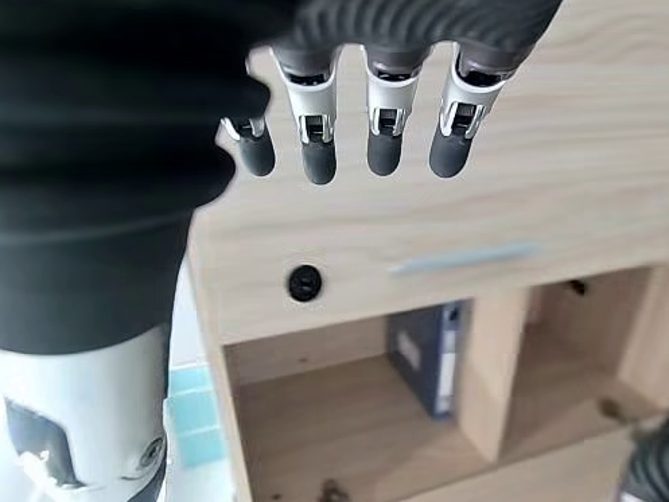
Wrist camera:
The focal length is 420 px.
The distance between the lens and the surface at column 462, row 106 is 14 centimeters.
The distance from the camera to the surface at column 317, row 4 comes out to 8 centimeters.
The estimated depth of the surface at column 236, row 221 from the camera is 36 centimeters.
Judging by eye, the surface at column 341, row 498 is 59 centimeters from the camera.
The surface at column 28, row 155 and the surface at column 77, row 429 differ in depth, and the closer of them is the surface at column 28, row 155.
